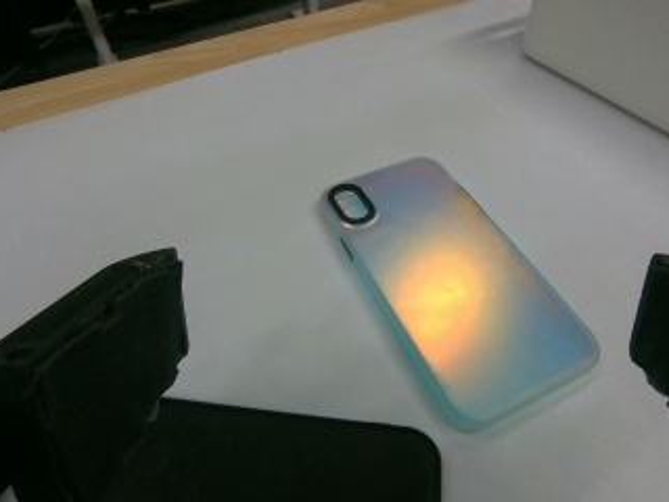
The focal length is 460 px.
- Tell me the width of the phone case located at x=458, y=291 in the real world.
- Somewhere near 7.8 cm.
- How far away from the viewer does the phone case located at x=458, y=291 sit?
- That's 20.7 cm.
